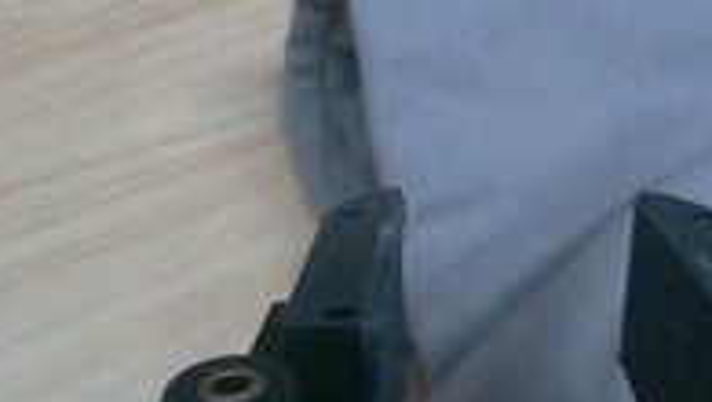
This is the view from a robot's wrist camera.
> Where along the depth axis is the point at <542, 264>, counting from the camera? Report lengths in inches.
~7.1 in.
> For this image, determine the depth of the point at <144, 169>. Report lengths in inches.
~8.8 in.
> Identify the one closer to the camera: the point at <202, 221> or the point at <290, 323>.
The point at <290, 323>.
> So which is further, the point at <527, 294> or the point at <264, 188>?
The point at <264, 188>.
> So how far away from us is the point at <82, 352> in this picture? Report lengths in inches.
~7.4 in.
